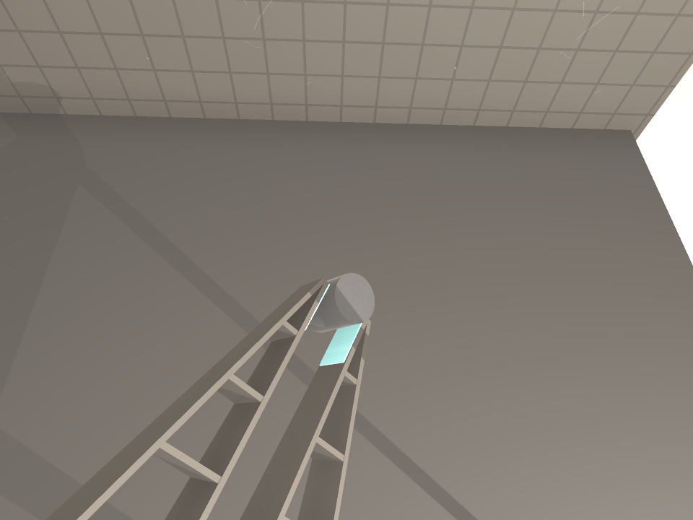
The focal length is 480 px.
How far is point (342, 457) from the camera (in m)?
0.176
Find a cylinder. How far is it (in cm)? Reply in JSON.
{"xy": [343, 304], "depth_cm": 19.0}
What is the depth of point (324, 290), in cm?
19.2
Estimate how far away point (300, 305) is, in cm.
18.3
